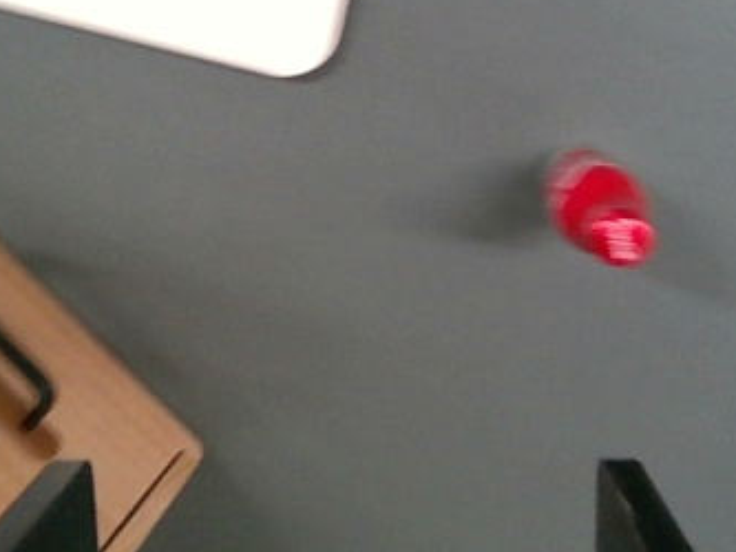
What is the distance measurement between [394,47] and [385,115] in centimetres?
4.8

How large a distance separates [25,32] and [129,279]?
19.7 cm

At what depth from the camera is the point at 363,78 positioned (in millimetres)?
590

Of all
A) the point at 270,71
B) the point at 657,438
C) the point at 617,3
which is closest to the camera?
the point at 617,3

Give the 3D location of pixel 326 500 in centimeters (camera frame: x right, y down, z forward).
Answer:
(-3.2, 17.2, 68.2)

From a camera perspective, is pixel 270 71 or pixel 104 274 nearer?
pixel 270 71

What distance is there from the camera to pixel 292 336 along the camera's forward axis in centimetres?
64.9

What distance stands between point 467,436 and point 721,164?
0.270 meters

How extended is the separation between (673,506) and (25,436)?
45.8 centimetres

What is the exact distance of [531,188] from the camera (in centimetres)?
59.7

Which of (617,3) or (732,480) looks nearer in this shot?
(617,3)

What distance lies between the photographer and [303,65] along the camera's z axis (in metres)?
0.590

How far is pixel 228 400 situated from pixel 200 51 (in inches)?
10.43

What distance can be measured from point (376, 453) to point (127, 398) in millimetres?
192

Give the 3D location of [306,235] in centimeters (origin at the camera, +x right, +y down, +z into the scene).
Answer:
(-4.5, -3.1, 62.6)

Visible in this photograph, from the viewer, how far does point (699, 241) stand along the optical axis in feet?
1.946

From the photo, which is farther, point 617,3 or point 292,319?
point 292,319

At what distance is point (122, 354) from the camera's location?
670 mm

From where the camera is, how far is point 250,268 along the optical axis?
63.8 cm

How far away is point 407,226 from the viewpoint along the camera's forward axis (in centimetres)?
61.5

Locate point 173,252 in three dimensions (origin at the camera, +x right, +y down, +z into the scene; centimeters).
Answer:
(-14.5, -1.8, 64.3)

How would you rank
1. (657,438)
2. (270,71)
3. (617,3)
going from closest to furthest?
(617,3) → (270,71) → (657,438)

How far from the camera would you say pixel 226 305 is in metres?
0.649
